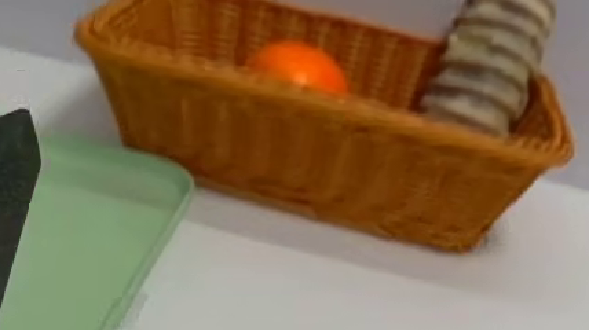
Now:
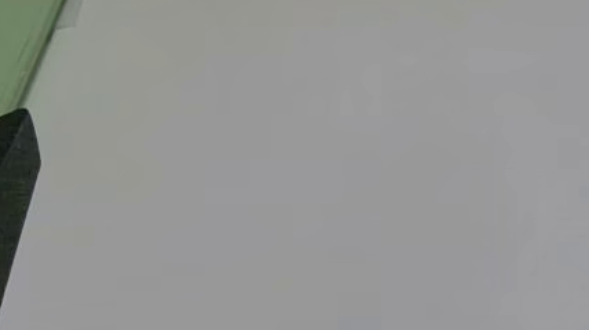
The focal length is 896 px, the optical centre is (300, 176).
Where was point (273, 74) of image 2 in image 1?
out of view
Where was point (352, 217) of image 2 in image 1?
out of view
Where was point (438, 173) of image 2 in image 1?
out of view
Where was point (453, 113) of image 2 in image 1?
out of view
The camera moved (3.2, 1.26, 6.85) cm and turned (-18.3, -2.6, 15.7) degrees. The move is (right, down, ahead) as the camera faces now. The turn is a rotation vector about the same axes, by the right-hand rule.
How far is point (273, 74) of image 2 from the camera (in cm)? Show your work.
Same point in image 1: out of view, so can't triangulate
Estimated depth ≈ 30.8 cm
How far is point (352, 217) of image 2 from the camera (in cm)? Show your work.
Same point in image 1: out of view, so can't triangulate
Estimated depth ≈ 25.6 cm
